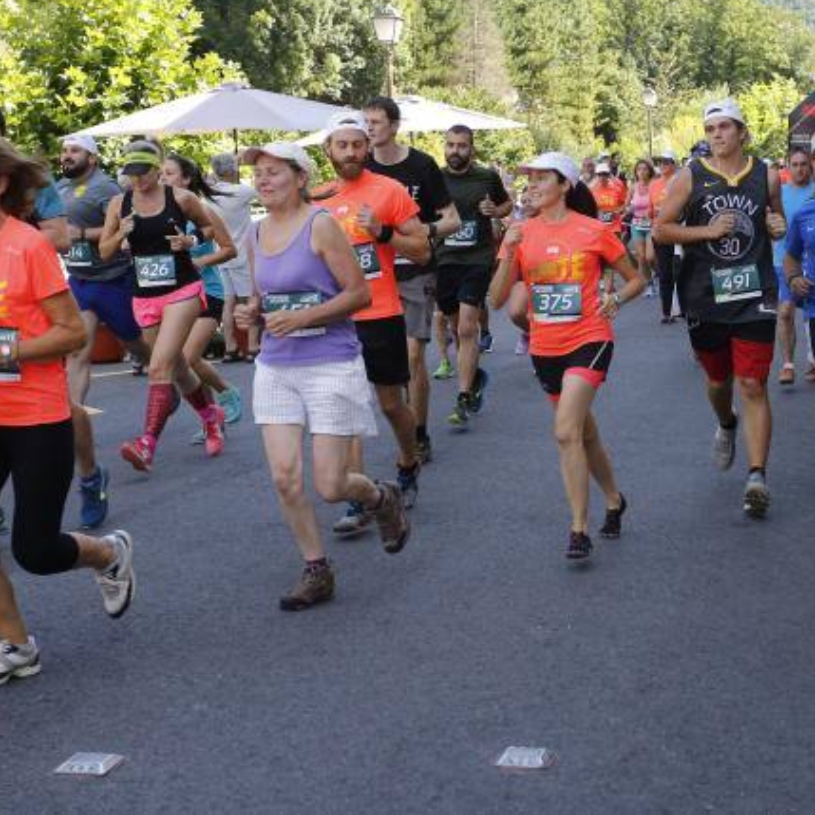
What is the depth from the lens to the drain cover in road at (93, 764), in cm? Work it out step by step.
Opposite edges: (53, 771), (124, 758)
Actual size parallel to the image plane ~ 20.1 cm
Apparent size = sqrt((124 - 53)**2 + (771 - 758)**2) = 72 px
Focal length ~ 1640 px
Depth = focal length * actual size / apparent size = 1640 * 20.1 / 72 = 457.8 cm
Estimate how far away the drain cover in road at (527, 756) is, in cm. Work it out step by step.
Opposite edges: (497, 757), (552, 759)
Actual size parallel to the image plane ~ 15.1 cm
Apparent size = sqrt((552 - 497)**2 + (759 - 757)**2) = 55 px
Depth = focal length * actual size / apparent size = 1640 * 15.1 / 55 = 450.3 cm
